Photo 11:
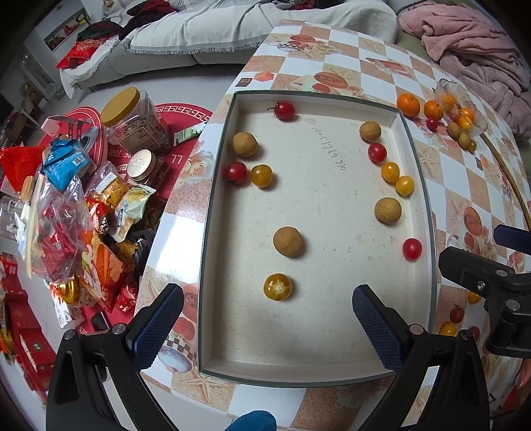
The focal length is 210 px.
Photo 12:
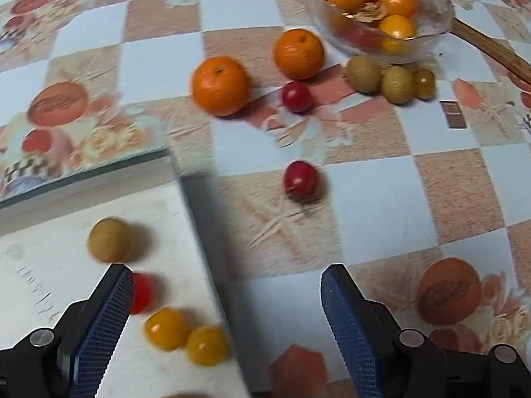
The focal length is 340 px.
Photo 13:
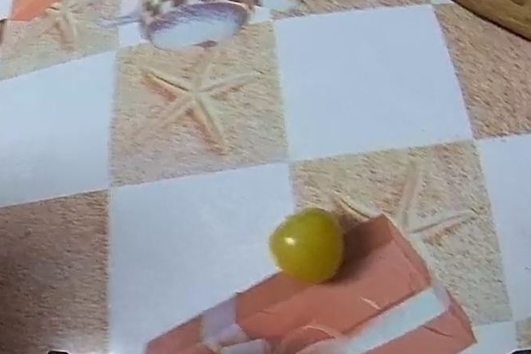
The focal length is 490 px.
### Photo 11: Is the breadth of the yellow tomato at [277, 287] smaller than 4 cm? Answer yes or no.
Yes

